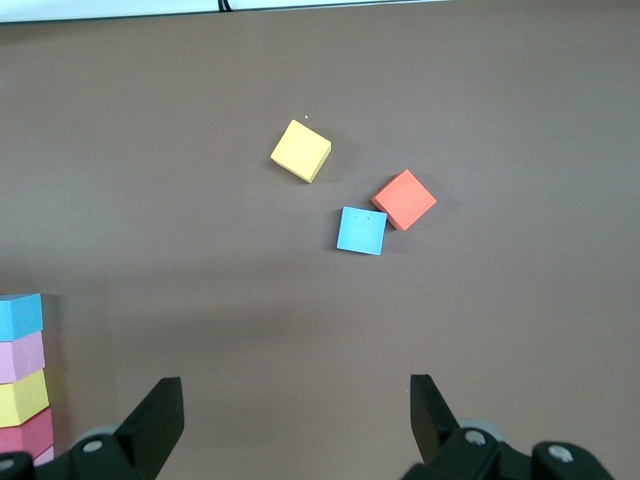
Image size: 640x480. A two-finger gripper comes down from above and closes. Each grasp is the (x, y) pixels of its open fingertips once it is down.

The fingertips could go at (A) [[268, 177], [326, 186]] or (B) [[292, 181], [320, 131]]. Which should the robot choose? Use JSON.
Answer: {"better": "B", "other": "slips"}

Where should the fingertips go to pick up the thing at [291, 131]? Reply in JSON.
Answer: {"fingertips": [[278, 138], [326, 169]]}

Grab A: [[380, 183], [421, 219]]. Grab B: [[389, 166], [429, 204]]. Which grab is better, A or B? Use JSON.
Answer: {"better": "A", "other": "off_balance"}

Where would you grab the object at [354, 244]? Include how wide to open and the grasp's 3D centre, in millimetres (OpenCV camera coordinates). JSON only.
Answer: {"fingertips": [[362, 200], [398, 239]], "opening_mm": 77, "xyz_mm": [84, -31, 561]}

